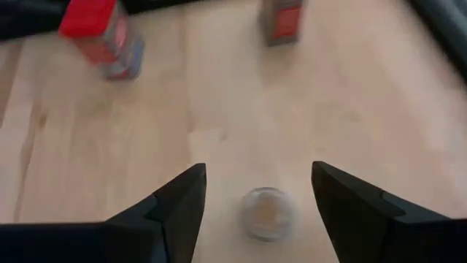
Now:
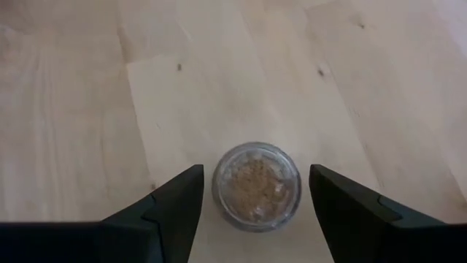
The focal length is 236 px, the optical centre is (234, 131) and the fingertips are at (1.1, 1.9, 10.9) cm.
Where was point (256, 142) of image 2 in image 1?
[269, 187]
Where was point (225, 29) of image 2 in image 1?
[256, 114]
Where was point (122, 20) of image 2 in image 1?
[190, 104]
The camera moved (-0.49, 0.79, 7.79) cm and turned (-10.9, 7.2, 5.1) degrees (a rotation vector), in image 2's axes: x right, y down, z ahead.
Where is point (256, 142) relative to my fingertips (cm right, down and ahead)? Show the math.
Match in image 1: (269, 187)
Lens distortion: small
Without the rotation = (269, 187) rotated by (10.9, -7.2, -5.1) degrees = (241, 139)
Shift in x = 241 - 256 = -15 px
Pixels from centre = 241 - 234 = 7 px
Depth = (focal length * move right - pixels from centre * move ahead) / shift = (236 * (-0.49) - 7 * 7.79) / (-15) = (-115.64 - 54.53) / (-15) = -170.17 / (-15) = 11.3 cm
Right of the camera = (x - centre x) * depth / focal length = (256 - 234) * 11.3 / 236 = 1.1 cm
Down from the camera = (y - centre y) * depth / focal length = (142 - 131) * 11.3 / 236 = 0.5 cm
From the fingertips = (right, down, depth) - fingertips = (1.1, 0.5, 11.3) - (1.1, 1.9, 10.9) = (0.0, -1.4, 0.4) cm
Would the fingertips close on that exact spot? maybe
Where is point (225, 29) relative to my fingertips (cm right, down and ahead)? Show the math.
Match in image 1: (256, 114)
Lens distortion: small
Without the rotation = (256, 114) rotated by (10.9, -7.2, -5.1) degrees = (223, 67)
Shift in y = 67 - 29 = 38 px
Pixels from centre = 67 - 131 = -64 px
Depth = (focal length * move down - pixels from centre * move ahead) / shift = (236 * 0.79 - (-64) * 7.79) / 38 = (186.44 - (-498.56)) / 38 = 685 / 38 = 18.0 cm
Right of the camera = (x - centre x) * depth / focal length = (225 - 234) * 18.0 / 236 = -0.7 cm
Down from the camera = (y - centre y) * depth / focal length = (29 - 131) * 18.0 / 236 = -7.8 cm
From the fingertips = (right, down, depth) - fingertips = (-0.7, -7.8, 18.0) - (1.1, 1.9, 10.9) = (-1.8, -9.7, 7.1) cm
Would the fingertips close on that exact spot? no
